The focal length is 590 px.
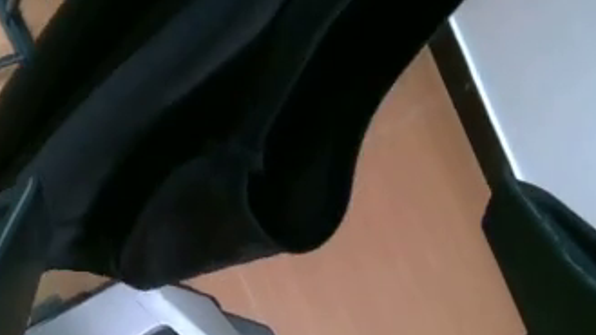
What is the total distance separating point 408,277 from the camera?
158.8 centimetres

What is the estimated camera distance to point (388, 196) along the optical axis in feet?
5.266

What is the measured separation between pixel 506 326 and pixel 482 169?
18.21 inches

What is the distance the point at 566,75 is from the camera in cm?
154.0

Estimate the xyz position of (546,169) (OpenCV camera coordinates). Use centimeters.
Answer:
(66.4, 1.0, 169.0)

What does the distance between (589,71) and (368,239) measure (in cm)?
64.8

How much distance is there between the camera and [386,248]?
156.6 cm

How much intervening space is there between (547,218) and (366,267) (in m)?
1.353

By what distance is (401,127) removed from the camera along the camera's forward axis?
65.98 inches

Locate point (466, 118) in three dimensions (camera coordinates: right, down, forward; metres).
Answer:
(0.480, -0.137, 1.796)

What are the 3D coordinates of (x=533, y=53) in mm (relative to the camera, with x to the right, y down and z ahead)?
(579, -279, 1577)

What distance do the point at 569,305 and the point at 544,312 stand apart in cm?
1.3

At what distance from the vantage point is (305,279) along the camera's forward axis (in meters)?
1.410

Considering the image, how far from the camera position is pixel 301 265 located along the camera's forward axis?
141.1cm

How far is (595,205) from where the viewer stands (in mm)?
1636

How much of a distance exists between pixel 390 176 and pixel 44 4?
946 mm

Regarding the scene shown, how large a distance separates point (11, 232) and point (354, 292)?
1.362 metres

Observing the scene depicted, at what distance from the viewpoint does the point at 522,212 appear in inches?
7.88
